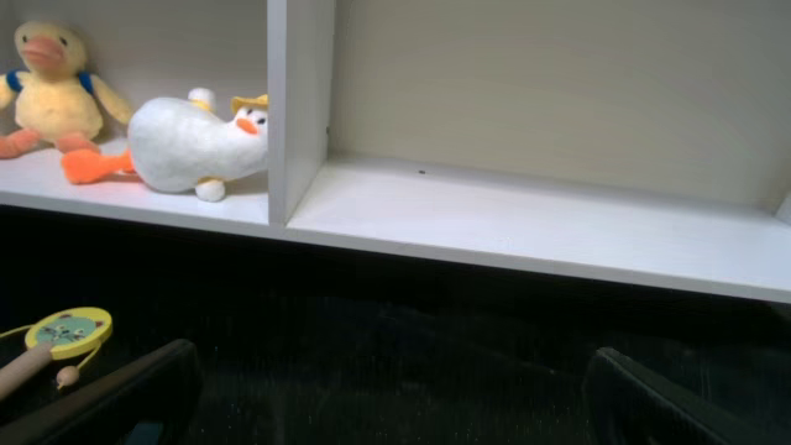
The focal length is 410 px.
Prompt: Report the 3D vector pointing from the gripper's fingertips to the rattle. Axes: x right, y down, z forward. Units: centimetres.
Response: (-24.8, 5.2, 20.8)

